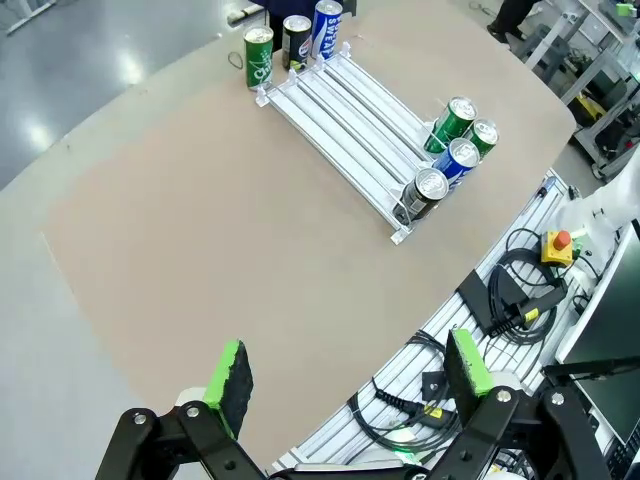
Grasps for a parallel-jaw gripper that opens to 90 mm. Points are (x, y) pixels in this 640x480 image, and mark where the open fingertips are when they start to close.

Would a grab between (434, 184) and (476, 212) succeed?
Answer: No

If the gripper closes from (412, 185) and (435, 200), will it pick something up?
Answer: No

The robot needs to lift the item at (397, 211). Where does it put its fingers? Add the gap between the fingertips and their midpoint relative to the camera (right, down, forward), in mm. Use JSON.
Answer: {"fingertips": [[406, 176], [441, 208]], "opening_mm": 72, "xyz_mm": [158, -78, 529]}

